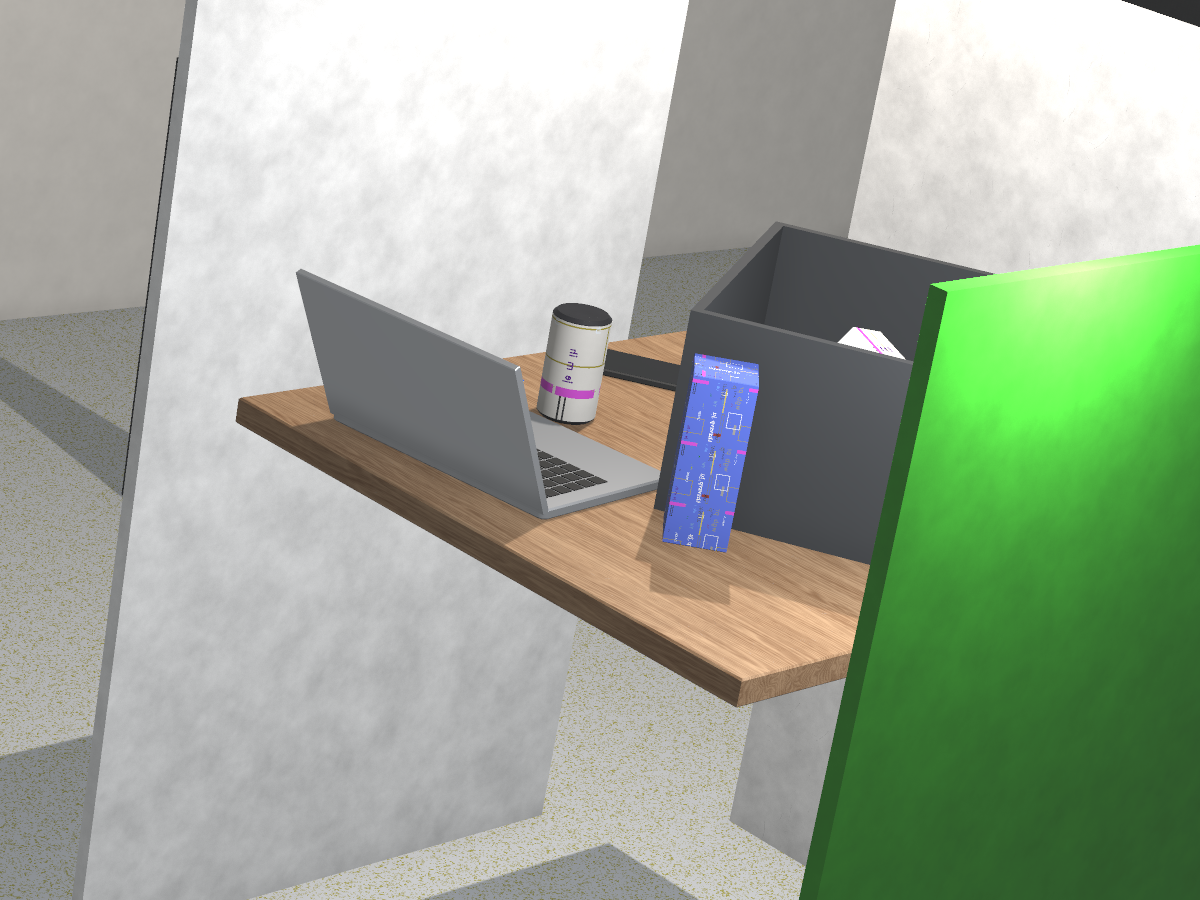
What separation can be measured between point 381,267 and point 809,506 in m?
0.69

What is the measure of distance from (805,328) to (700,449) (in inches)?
18.45

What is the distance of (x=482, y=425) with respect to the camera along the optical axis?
128.85 inches

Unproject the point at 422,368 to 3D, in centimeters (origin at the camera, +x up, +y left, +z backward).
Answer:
(8.2, 17.9, -328.8)

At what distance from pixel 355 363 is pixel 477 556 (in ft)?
0.88

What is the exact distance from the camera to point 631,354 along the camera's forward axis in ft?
12.54

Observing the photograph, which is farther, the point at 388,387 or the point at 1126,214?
the point at 1126,214

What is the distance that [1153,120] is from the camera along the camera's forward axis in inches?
149.21

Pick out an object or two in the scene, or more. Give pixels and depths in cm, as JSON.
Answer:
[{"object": "box", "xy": [710, 452], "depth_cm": 326.4}, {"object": "laptop", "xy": [456, 408], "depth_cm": 328.8}]

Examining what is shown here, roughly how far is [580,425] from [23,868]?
957 millimetres

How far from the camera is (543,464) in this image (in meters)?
3.41

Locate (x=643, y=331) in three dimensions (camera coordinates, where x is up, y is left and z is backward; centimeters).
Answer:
(23.3, -8.6, -639.1)

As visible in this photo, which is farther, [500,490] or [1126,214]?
[1126,214]

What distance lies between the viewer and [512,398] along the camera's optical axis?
3.21 m

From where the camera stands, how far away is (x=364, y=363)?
3.36m

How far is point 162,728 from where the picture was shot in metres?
3.79

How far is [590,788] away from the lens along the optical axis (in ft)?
14.61

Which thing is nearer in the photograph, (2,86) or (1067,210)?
(1067,210)
